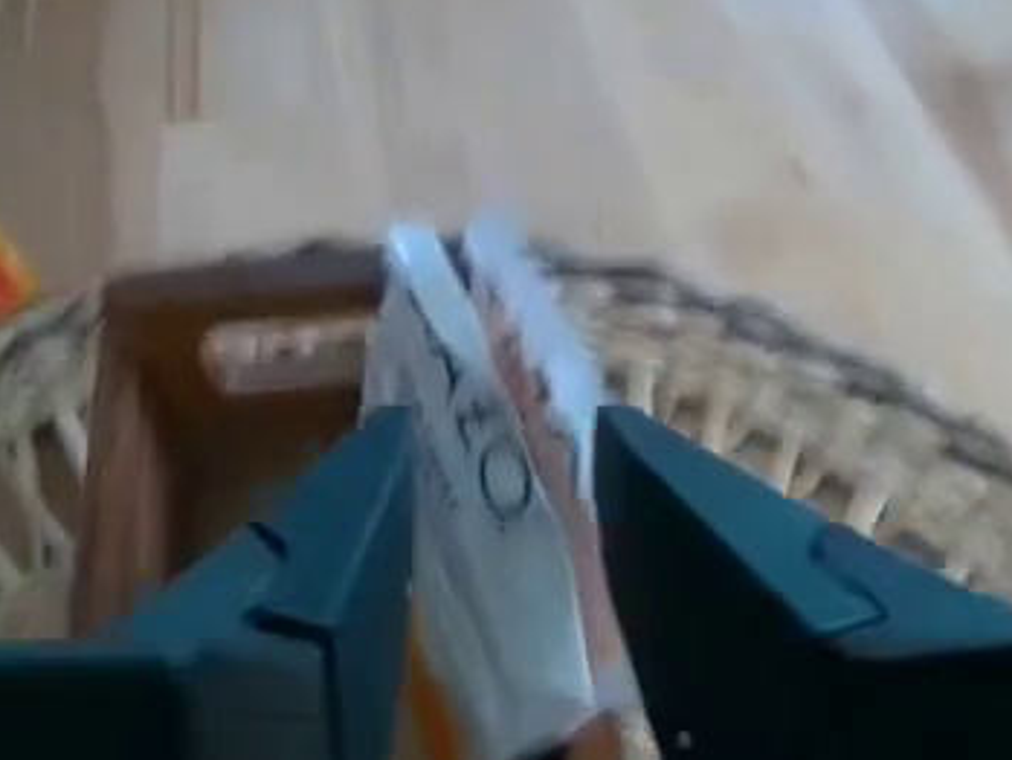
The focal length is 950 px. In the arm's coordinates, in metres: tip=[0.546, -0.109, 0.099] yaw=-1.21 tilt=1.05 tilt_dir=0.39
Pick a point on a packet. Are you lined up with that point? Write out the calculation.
Packet: pixel (485, 514)
Spot straight below the gripper: (518, 507)
Gap right in the image ≈ -0.004 m
Gap up in the image ≈ 0.001 m
Image right, in the arm's axes = (cos(yaw), sin(yaw)) = (cos(-1.21), sin(-1.21)) = (0.353, -0.936)
Image up, in the arm's axes = (-sin(yaw), cos(yaw)) = (0.936, 0.353)
Move = gap right × image right + gap up × image up = -0.004 × (0.353, -0.936) + 0.001 × (0.936, 0.353) = (0.000, 0.004) m
New position = tip + move = (0.546, -0.109) + (0.000, 0.004) = (0.546, -0.105) m
Distance to move = √(0.000² + 0.004²) = 0.004 m
Lined up (within 0.02 m)? 0.004 < 0.02, so yes
